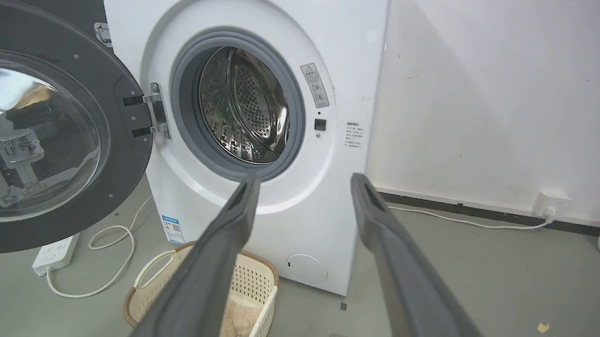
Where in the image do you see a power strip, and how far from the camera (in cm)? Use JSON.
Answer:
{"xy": [53, 252], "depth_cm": 71.8}

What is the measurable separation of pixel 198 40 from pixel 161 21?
0.09 metres

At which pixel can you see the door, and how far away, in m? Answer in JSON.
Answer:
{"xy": [56, 140], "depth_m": 0.390}

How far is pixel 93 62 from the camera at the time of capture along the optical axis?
0.43 metres

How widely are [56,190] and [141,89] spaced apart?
26.3 centimetres

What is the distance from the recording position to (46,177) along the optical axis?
0.39m

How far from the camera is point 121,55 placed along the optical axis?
1.699 feet

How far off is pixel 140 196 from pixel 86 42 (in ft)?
2.78

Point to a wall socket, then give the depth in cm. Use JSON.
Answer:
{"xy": [551, 201], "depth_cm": 79.0}

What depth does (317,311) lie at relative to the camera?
0.59 metres

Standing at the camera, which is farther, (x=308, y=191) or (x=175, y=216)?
(x=175, y=216)

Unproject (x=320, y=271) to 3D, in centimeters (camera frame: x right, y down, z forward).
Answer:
(5.6, 27.4, 58.5)

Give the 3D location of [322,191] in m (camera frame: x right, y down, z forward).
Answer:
(0.049, 0.055, 0.482)

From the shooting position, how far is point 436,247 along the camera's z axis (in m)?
0.79

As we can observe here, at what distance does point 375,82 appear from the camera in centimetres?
36.8

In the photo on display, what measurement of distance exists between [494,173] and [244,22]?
986 mm

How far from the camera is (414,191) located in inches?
38.11

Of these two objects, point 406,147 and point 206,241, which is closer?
point 206,241

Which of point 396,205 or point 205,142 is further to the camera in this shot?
point 396,205

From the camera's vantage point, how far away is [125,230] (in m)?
0.86
